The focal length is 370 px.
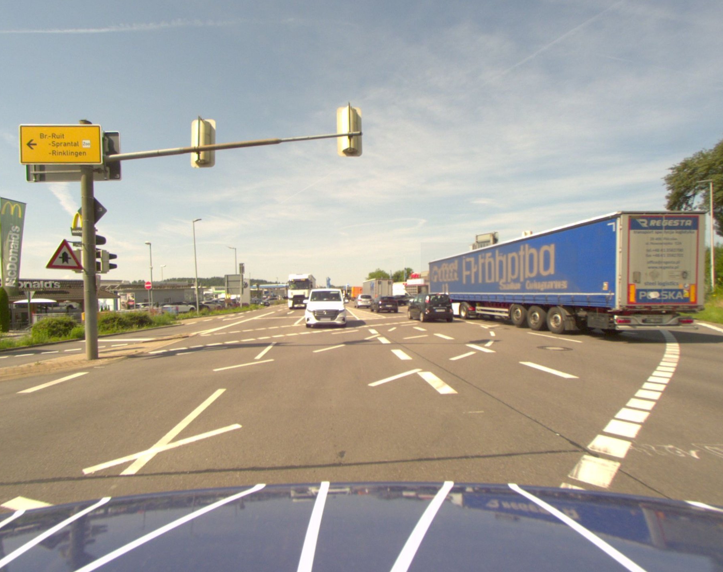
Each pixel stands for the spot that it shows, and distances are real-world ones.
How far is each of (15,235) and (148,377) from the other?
25.1m

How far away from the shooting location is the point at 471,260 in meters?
21.6

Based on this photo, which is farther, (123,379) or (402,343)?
(402,343)

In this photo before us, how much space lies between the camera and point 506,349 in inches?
444

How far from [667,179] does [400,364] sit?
51.4m

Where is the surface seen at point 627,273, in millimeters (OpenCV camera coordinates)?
(7537, -317, 11352)

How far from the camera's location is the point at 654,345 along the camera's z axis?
1254 cm

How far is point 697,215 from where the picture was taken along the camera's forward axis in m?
11.1

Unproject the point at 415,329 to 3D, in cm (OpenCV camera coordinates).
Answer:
(236, 203, 1701)

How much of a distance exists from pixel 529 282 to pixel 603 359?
6.79 meters

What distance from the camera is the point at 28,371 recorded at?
8.62 meters

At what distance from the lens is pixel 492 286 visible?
1927 centimetres

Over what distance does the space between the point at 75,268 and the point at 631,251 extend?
15024mm

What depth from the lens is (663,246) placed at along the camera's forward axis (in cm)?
1092

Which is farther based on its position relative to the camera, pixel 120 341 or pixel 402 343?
pixel 120 341

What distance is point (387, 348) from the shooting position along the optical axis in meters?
11.2

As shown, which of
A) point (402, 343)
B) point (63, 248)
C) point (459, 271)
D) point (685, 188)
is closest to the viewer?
point (63, 248)

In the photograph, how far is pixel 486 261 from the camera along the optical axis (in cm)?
1995

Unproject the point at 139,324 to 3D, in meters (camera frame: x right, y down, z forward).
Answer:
(-12.24, 2.09, 18.77)

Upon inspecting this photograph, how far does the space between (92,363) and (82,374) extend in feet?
2.82

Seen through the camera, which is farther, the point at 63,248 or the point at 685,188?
the point at 685,188

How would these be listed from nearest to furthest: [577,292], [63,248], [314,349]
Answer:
[63,248] < [314,349] < [577,292]

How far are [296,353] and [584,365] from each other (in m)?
7.16
